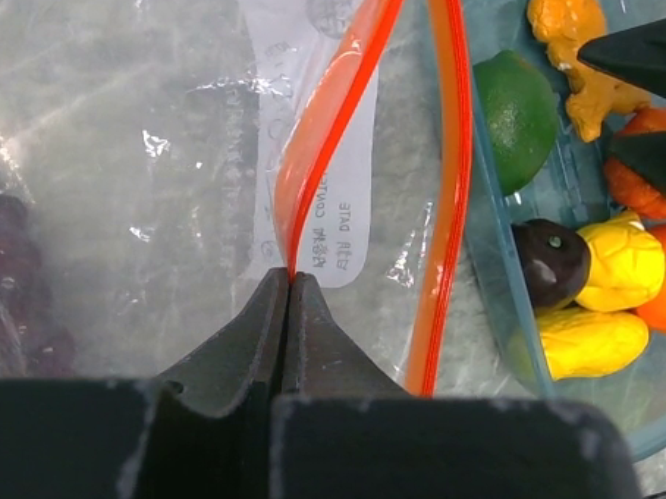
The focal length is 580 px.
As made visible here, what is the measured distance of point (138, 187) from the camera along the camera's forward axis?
305 millimetres

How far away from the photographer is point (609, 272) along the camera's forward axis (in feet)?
1.241

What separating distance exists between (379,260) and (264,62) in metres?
0.141

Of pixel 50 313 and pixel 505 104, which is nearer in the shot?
pixel 50 313

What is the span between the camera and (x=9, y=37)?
27.3 cm

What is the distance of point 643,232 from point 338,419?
409mm

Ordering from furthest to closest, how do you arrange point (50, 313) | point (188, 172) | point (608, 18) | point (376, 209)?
1. point (608, 18)
2. point (376, 209)
3. point (188, 172)
4. point (50, 313)

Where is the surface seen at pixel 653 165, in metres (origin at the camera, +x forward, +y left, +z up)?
(0.370, -0.206, 0.055)

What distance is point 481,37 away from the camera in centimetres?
39.2

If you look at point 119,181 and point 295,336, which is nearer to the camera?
point 295,336

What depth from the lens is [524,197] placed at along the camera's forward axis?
0.417 meters

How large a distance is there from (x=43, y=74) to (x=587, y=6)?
35.2cm

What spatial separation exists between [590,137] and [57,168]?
0.343 m

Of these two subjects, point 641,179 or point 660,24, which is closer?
point 660,24

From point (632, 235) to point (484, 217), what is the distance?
0.402 feet

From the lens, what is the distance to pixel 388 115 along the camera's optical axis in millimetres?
366

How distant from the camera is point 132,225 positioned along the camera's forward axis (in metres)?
0.305

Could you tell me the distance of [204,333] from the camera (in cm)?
32.6

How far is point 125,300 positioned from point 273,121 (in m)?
0.131

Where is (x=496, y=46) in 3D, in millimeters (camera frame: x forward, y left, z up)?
(398, -115, 143)

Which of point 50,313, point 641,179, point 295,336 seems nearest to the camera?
point 295,336

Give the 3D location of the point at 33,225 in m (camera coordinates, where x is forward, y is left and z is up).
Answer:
(0.285, 0.152, 0.012)

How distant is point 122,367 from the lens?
30.8cm
